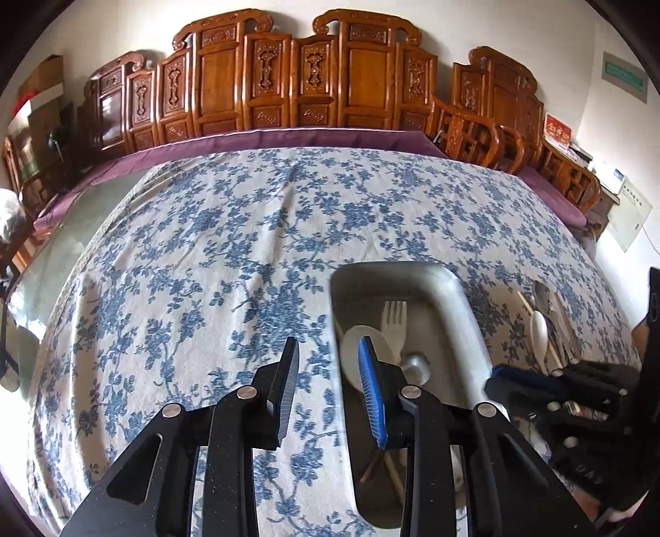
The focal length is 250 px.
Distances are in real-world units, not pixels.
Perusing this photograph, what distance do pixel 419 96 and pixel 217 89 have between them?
0.957 meters

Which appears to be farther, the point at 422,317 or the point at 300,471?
the point at 422,317

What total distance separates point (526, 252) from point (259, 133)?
1.040 m

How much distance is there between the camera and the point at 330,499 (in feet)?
0.453

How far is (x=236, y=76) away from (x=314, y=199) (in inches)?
39.61

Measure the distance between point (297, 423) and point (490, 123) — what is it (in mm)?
919

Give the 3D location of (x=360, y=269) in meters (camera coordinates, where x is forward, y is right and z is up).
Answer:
(0.222, 0.027, 0.011)

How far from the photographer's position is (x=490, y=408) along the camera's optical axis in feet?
0.209

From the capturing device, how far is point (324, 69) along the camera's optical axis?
845 millimetres

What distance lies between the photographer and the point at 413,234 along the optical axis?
13.31 inches

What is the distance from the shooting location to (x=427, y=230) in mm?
347

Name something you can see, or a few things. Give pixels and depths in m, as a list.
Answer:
- white plastic spoon (540,326): 0.226 m
- metal spoon (541,291): 0.265 m
- long grey rectangular tray (458,305): 0.210 m

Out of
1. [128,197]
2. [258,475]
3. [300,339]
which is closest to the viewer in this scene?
[258,475]

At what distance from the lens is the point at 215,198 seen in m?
0.379

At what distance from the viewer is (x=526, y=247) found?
1.142ft

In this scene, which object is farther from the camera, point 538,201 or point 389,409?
point 538,201

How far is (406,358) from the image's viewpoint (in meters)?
0.218

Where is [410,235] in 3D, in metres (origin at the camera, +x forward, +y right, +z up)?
(0.336, 0.112, 0.064)
